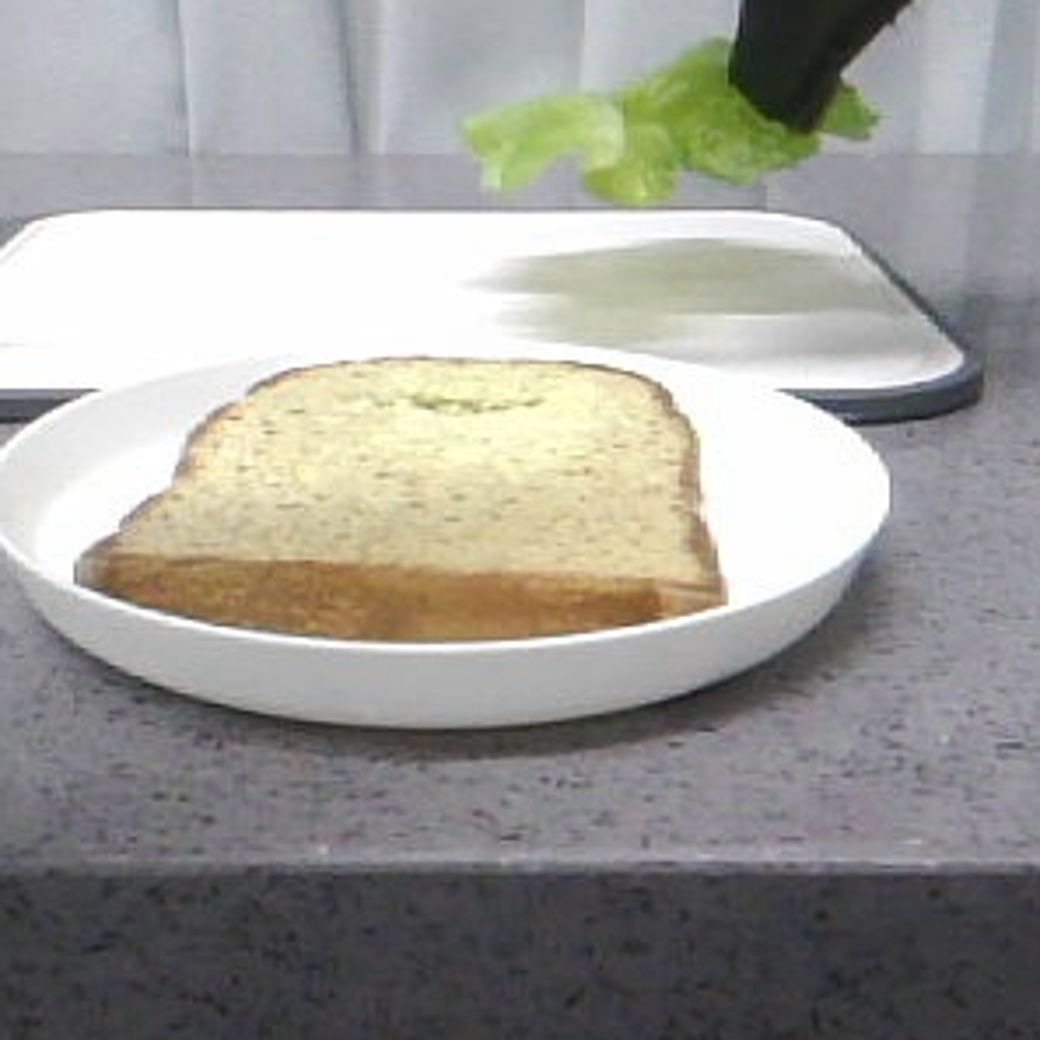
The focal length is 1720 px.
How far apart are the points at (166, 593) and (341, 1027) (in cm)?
8.5
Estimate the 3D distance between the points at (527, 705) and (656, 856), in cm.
3.7
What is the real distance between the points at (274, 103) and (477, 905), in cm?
65.0
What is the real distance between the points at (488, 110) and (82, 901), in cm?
66.3
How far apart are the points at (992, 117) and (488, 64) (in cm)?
25.1
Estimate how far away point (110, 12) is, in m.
0.82
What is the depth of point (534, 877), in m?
0.26
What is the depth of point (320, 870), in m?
0.26
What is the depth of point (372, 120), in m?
0.85
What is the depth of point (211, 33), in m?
0.82
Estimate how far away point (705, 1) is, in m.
0.81
